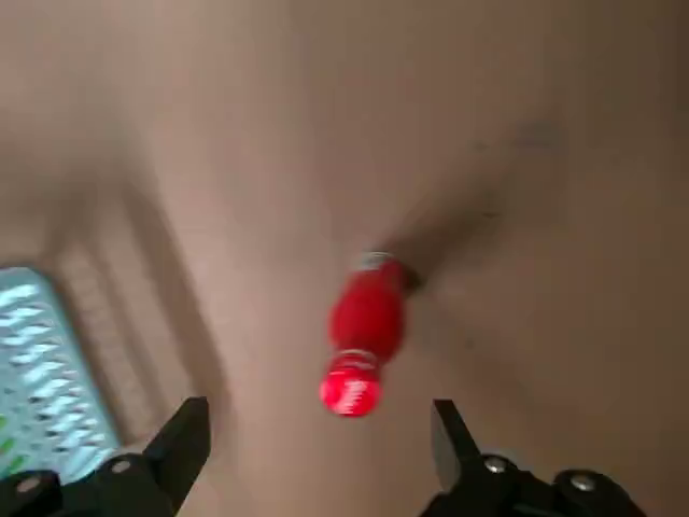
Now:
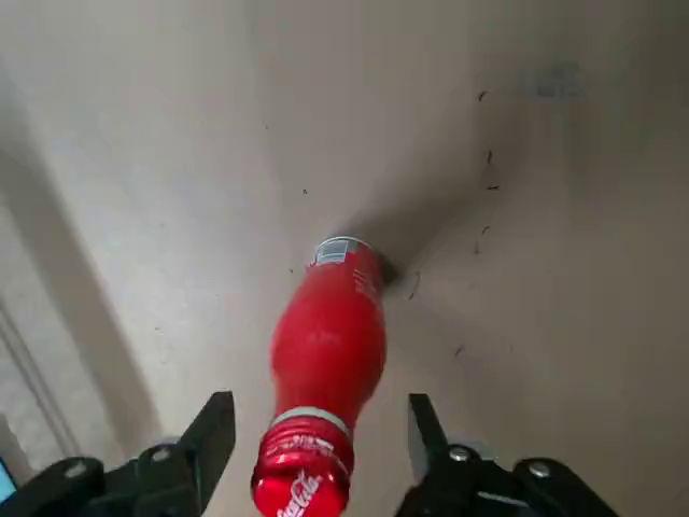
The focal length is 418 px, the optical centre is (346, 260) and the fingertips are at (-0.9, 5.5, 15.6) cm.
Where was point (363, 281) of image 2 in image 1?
[392, 284]
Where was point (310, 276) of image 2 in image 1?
[354, 279]
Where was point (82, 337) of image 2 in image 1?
[178, 328]
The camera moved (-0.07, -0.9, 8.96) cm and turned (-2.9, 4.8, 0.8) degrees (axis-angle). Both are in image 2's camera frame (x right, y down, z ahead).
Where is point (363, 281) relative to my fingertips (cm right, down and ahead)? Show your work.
Match in image 1: (392, 284)
Lens distortion: small
With the camera's turn undone = (392, 284) rotated by (2.9, -4.8, -0.8) degrees = (357, 262)
Parallax in y = 262 − 281 = -19 px
Pixels from centre = 262 − 260 = 2 px
Depth = (focal length × move down − pixels from centre × move ahead) / parallax = (418 × (-0.9) − 2 × 8.96) / (-19) = (-376.2 − 17.92) / (-19) = -394.12 / (-19) = 20.7 cm
Right of the camera = (x − centre x) × depth / focal length = (363 − 346) × 20.7 / 418 = 0.8 cm
Down from the camera = (y − centre y) × depth / focal length = (281 − 260) × 20.7 / 418 = 1.0 cm
Offset = (right, down, depth) − fingertips = (0.8, 1.0, 20.7) − (-0.9, 5.5, 15.6) = (1.7, -4.5, 5.1) cm
If I closed now, would that point be between the fingertips? no
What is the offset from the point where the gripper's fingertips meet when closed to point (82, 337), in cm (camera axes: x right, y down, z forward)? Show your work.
Match in image 1: (178, 328)
Lens distortion: small
With the camera's turn undone = (178, 328) rotated by (2.9, -4.8, -0.8) degrees = (138, 311)
Parallax in x = 138 − 82 = 56 px
Pixels from centre = 138 − 346 = -208 px
Depth = (focal length × move right − pixels from centre × move ahead) / parallax = (418 × (-0.07) − (-208) × 8.96) / 56 = (-29.26 − (-1863.68)) / 56 = 1834.42 / 56 = 32.8 cm
Right of the camera ≈ -20.9 cm
Down from the camera ≈ 6.1 cm
Offset = (right, down, depth) − fingertips = (-20.9, 6.1, 32.8) − (-0.9, 5.5, 15.6) = (-20.0, 0.6, 17.2) cm
If I closed now, would that point be between the fingertips? no
